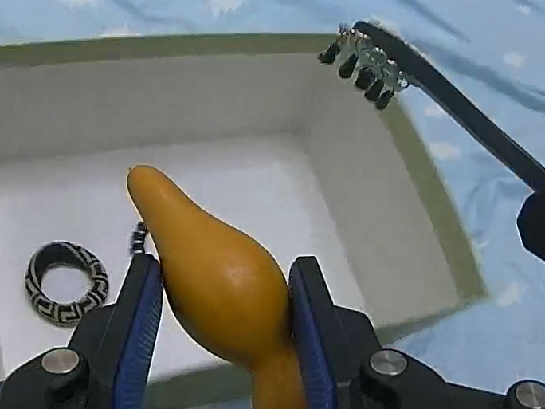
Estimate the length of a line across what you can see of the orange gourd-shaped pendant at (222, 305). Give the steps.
Actual size ≈ 2.7 cm
Edges: (187, 333), (278, 263)
Size in pixels = sqrt((278 - 187)^2 + (333 - 263)^2) = 115 px
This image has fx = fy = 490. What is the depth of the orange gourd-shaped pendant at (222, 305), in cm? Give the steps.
Distance from the camera = focal length * actual size / size in pixels = 490 * 2.7 / 115 = 11.5 cm
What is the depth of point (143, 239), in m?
0.30
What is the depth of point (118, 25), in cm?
40.5
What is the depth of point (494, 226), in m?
0.38
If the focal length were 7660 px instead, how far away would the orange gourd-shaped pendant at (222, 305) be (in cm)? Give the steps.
Distance from the camera = focal length * actual size / size in pixels = 7660 * 2.7 / 115 = 179.8 cm
